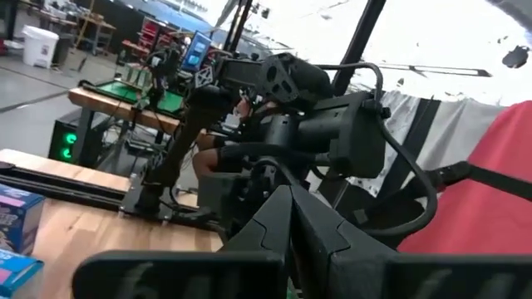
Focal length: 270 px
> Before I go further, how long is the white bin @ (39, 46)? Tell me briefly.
Best guess, 0.60 metres.
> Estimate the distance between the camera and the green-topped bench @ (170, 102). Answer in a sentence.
I'd estimate 1.93 metres.
